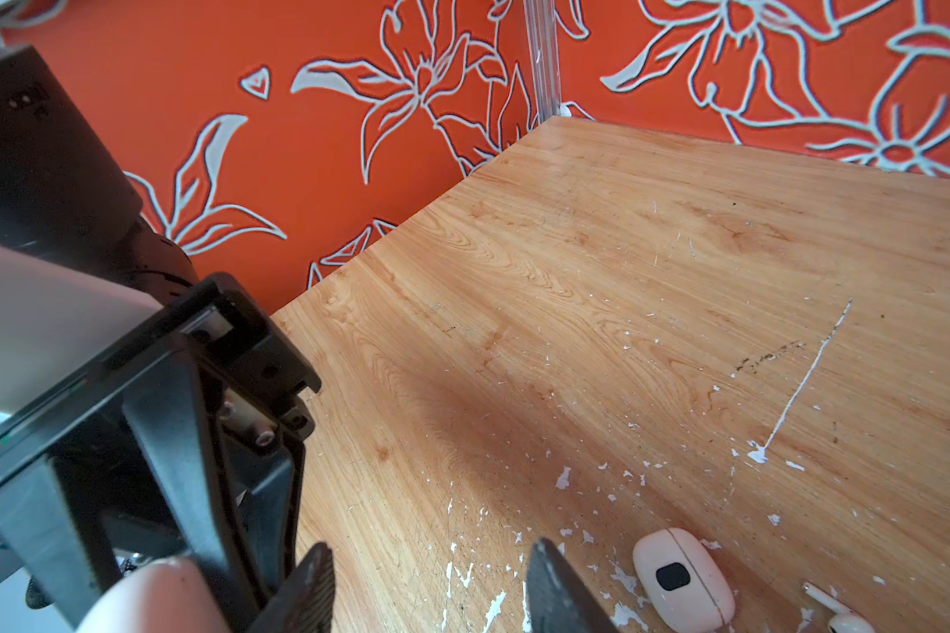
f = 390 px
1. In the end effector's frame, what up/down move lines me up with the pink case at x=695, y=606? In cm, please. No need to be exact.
15 down
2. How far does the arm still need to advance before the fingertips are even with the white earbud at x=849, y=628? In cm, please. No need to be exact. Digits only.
7
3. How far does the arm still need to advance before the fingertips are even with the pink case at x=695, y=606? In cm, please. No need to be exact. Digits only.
8
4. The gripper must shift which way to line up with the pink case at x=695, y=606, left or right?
right
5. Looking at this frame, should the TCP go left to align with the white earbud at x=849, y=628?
nope
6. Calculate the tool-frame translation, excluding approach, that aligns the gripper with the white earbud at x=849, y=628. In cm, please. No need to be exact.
23 to the right; 14 down
